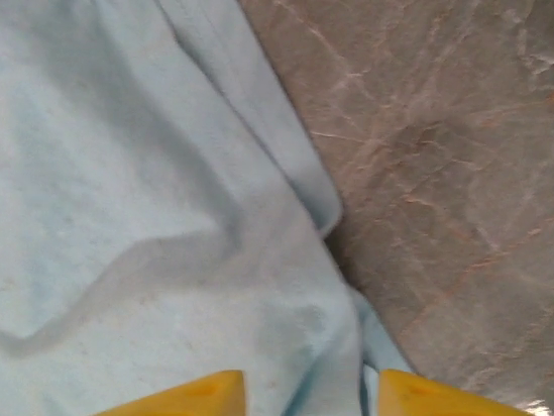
Along the tool axis, the light blue cloth @ x=161, y=204 sits beyond the tool tip by 89 mm.
Lining my fingers up with the light blue cloth @ x=161, y=204 takes a sideways move of 64 mm to the left.
Pointing the TCP at the light blue cloth @ x=161, y=204 means moving it in the image up.
